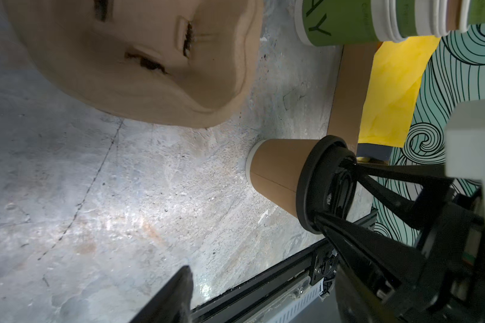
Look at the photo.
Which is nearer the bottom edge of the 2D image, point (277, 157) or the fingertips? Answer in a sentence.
The fingertips are closer to the bottom edge than point (277, 157).

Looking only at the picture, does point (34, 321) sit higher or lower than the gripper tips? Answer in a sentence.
Point (34, 321) is lower in the picture.

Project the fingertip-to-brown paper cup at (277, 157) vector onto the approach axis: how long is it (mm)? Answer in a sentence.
To be level with the brown paper cup at (277, 157), the gripper must still advance 122 mm.

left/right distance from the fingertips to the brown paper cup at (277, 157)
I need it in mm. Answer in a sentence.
Relative to the jaws, the side-to-side position of the brown paper cup at (277, 157) is 16 mm to the right.

